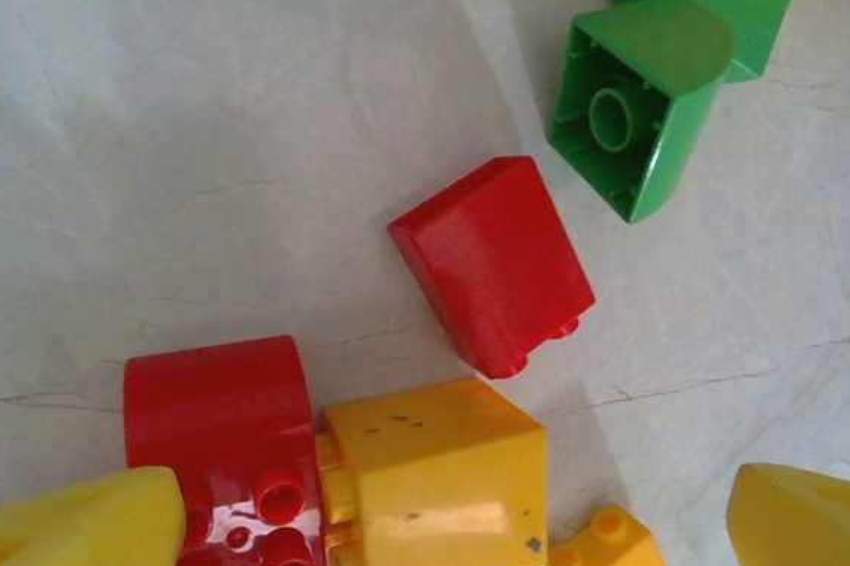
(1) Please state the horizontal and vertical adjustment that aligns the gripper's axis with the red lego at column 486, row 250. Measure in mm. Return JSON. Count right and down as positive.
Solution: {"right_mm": 7, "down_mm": -24}
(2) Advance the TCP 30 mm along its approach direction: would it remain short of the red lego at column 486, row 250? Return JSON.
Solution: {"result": true}
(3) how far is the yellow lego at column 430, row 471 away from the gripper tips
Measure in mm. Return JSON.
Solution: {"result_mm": 14}
